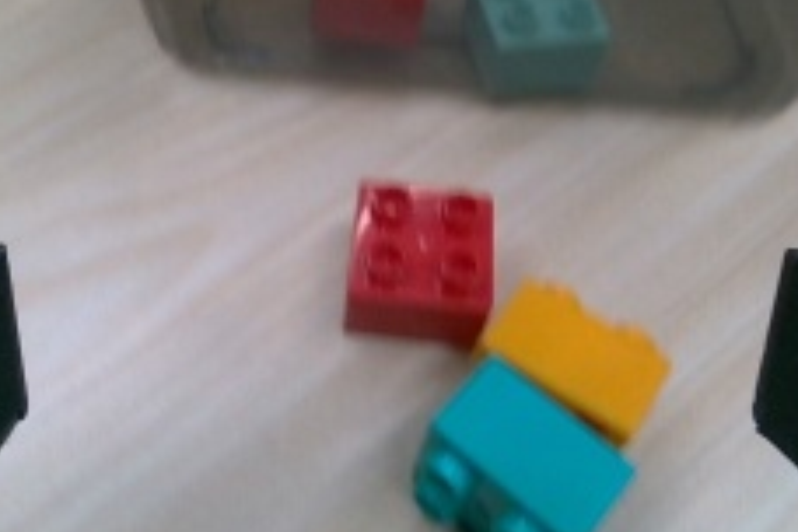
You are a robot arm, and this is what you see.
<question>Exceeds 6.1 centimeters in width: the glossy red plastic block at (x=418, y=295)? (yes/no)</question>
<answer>No.</answer>
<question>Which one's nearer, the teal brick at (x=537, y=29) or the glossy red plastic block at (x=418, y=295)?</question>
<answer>glossy red plastic block</answer>
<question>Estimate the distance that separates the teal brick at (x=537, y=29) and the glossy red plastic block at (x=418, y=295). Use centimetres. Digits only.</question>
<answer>8.1</answer>
